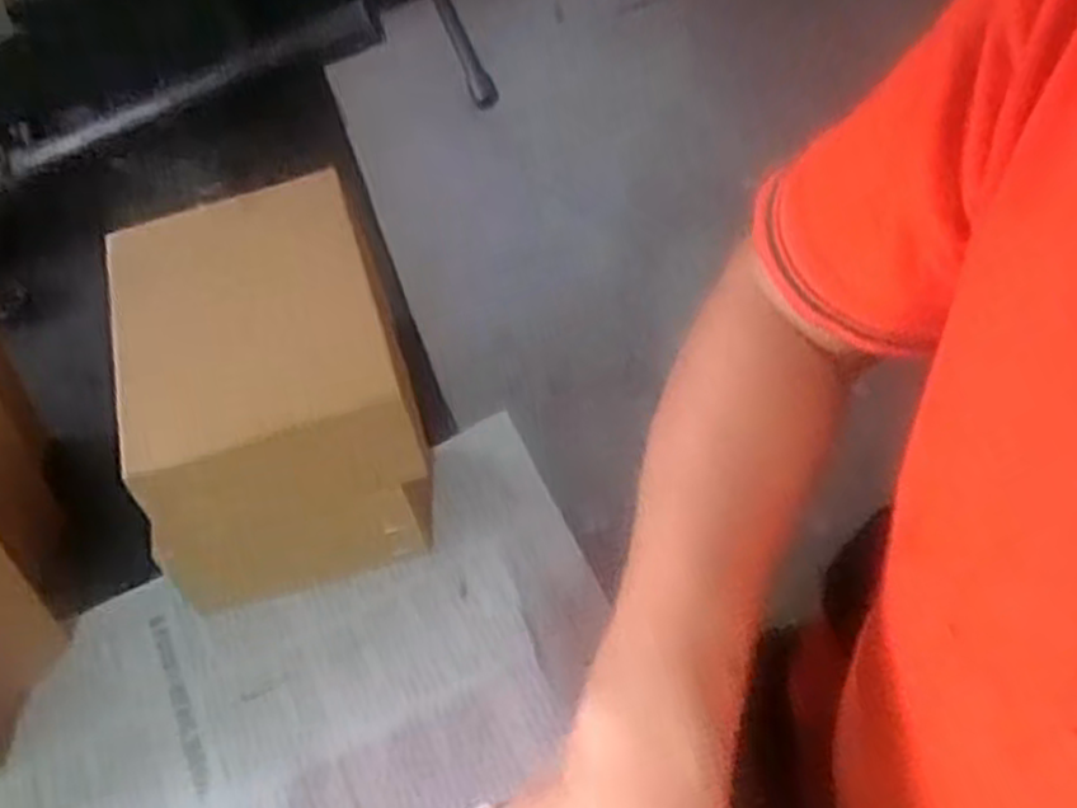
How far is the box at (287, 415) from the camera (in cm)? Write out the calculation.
Opposite edges: (200, 204), (310, 587)
Physical size: about 19.6 cm
Size in pixels = sqrt((310 - 200)^2 + (587 - 204)^2) = 398 px
Focal length: about 1000 px
Depth = focal length * physical size / size in pixels = 1000 * 19.6 / 398 = 49.2 cm
